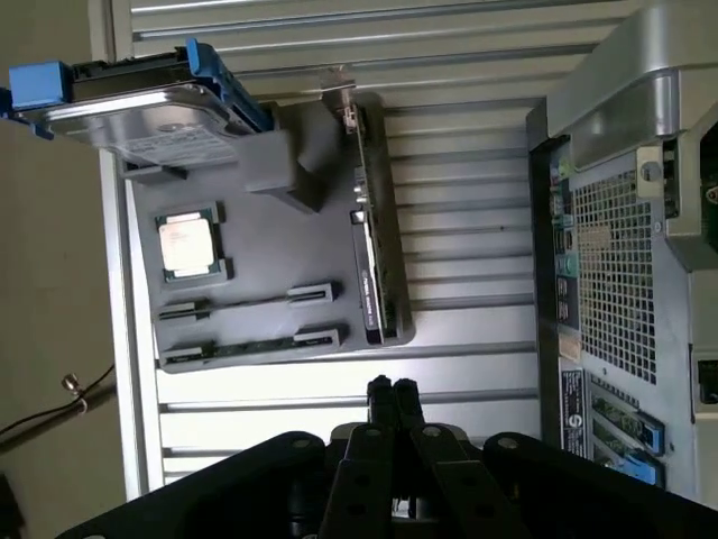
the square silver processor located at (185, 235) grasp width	4cm
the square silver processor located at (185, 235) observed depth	35cm
